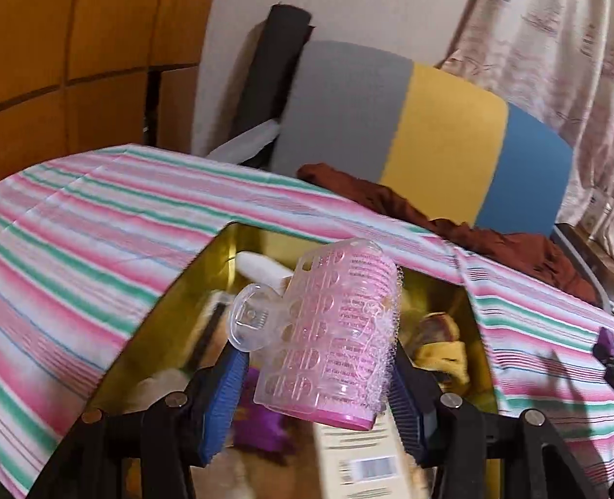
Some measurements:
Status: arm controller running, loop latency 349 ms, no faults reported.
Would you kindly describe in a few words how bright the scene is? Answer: Fairly well lit
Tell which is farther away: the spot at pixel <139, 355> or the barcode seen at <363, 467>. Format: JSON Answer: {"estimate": "spot at pixel <139, 355>"}
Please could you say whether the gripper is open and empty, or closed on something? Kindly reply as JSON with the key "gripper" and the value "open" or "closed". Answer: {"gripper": "closed"}
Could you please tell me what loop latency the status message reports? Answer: 349 ms
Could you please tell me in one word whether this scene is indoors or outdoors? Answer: Indoors
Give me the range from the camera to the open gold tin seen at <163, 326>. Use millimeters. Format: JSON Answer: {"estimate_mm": 215}
